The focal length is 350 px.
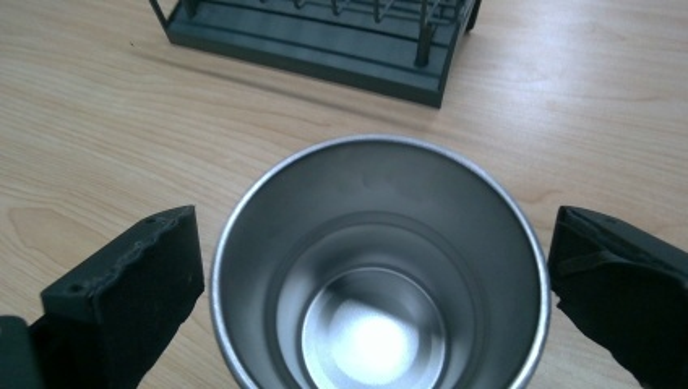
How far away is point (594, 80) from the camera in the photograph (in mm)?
232

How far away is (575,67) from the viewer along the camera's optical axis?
0.790 ft

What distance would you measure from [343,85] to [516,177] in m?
0.13

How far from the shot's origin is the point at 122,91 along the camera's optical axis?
0.26m

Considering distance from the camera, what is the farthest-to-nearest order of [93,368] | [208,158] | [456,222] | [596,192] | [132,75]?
[132,75]
[208,158]
[596,192]
[456,222]
[93,368]

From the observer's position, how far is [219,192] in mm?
204

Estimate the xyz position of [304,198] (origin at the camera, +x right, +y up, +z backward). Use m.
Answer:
(-0.012, -0.001, -0.107)

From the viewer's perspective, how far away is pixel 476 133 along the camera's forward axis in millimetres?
214

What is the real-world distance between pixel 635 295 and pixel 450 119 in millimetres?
173

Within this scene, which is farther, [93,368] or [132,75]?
[132,75]

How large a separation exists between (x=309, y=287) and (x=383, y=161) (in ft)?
0.17

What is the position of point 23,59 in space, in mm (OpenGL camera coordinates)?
(-270, 116, -297)

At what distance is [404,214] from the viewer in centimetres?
11.4

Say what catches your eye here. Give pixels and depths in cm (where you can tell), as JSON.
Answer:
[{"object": "dark wire basket", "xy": [325, 31]}, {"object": "steel cup", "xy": [374, 268], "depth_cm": 12.7}]

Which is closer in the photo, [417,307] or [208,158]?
[417,307]

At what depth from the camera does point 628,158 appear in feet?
0.64

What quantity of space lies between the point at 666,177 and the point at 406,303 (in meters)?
0.17

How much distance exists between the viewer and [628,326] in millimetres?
65
